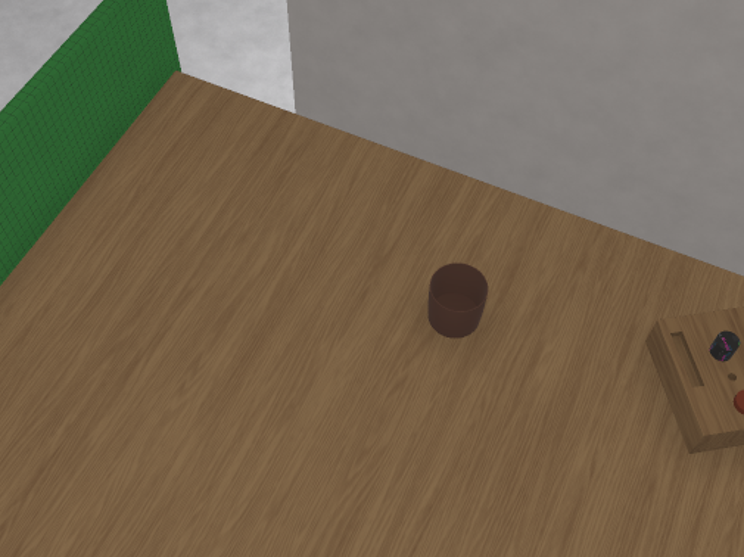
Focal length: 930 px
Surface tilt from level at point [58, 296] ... 0°
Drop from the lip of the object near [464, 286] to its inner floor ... 2.3 in
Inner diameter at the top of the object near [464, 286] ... 2.5 in
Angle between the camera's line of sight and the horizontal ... 57°
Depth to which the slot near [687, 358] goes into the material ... 0.4 in
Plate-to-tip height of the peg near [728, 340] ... 0.9 in
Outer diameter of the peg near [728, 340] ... 1.0 in
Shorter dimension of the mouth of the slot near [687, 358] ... 0.5 in
